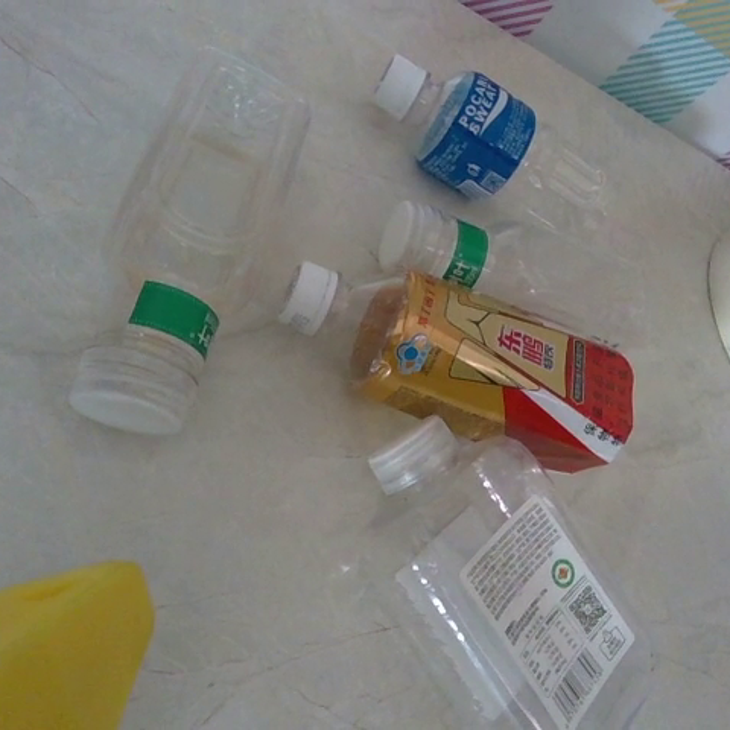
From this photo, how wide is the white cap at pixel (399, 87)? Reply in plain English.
The white cap at pixel (399, 87) has a width of 2.1 cm.
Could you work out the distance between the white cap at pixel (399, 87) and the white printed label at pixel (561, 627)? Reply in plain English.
The estimated distance from the white printed label at pixel (561, 627) to the white cap at pixel (399, 87) is 29.3 cm.
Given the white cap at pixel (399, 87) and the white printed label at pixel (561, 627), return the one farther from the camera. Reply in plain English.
Of the white cap at pixel (399, 87) and the white printed label at pixel (561, 627), the one farther from the camera is the white cap.
